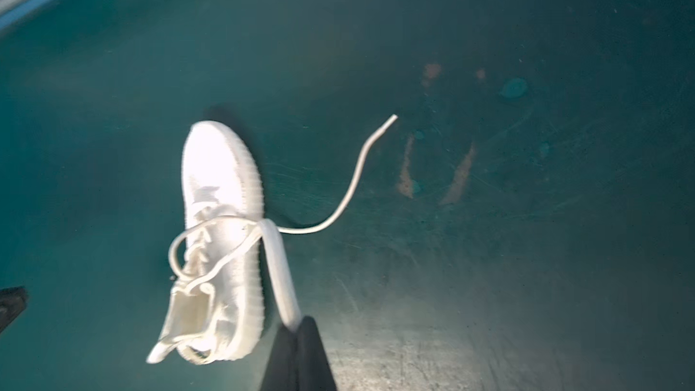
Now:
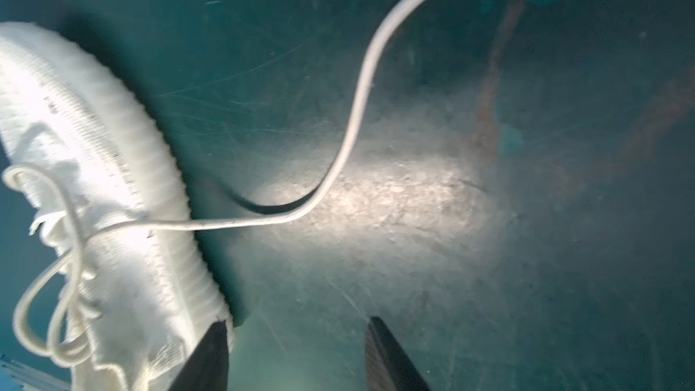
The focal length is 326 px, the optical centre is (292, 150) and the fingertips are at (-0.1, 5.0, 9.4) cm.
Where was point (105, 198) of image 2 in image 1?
[228, 202]
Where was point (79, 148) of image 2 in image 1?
[225, 175]
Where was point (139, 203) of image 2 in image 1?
[243, 209]
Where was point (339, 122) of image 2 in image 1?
[348, 178]
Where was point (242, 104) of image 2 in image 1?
[307, 169]
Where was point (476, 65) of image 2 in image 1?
[400, 157]
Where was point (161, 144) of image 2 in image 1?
[260, 185]
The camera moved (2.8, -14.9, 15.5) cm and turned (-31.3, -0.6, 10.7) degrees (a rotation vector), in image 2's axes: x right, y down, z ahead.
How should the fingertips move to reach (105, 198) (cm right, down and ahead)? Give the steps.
Match in image 1: (228, 202)
Lens distortion: small
Corrected for the turn = (228, 202) rotated by (31.3, 0.6, -10.7) degrees = (222, 30)
Disparity in y = 30 - 198 = -168 px
Pixels from centre = 30 - 150 = -120 px
Depth = (focal length · move down - pixels from centre · move ahead) / disparity = (326 · (-14.9) - (-120) · 15.5) / (-168) = (-4857.4 - (-1860)) / (-168) = -2997.4 / (-168) = 17.8 cm
Right of the camera = (x - centre x) · depth / focal length = (105 - 292) · 17.8 / 326 = -10.2 cm
Down from the camera = (y - centre y) · depth / focal length = (198 - 150) · 17.8 / 326 = 2.6 cm
Offset = (right, down, depth) - fingertips = (-10.2, 2.6, 17.8) - (-0.1, 5.0, 9.4) = (-10.1, -2.4, 8.4) cm
Would the fingertips close on that exact spot? no
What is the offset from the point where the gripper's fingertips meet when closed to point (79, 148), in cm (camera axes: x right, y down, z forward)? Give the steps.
Match in image 1: (225, 175)
Lens distortion: small
Corrected for the turn = (225, 175) rotated by (31.3, 0.6, -10.7) degrees = (210, 0)
Disparity in y = 0 - 148 = -148 px
Pixels from centre = 0 - 150 = -150 px
Depth = (focal length · move down - pixels from centre · move ahead) / disparity = (326 · (-14.9) - (-150) · 15.5) / (-148) = (-4857.4 - (-2325)) / (-148) = -2532.4 / (-148) = 17.1 cm
Right of the camera = (x - centre x) · depth / focal length = (79 - 292) · 17.1 / 326 = -11.2 cm
Down from the camera = (y - centre y) · depth / focal length = (148 - 150) · 17.1 / 326 = -0.1 cm
Offset = (right, down, depth) - fingertips = (-11.2, -0.1, 17.1) - (-0.1, 5.0, 9.4) = (-11.1, -5.1, 7.7) cm
Would the fingertips close on that exact spot? no
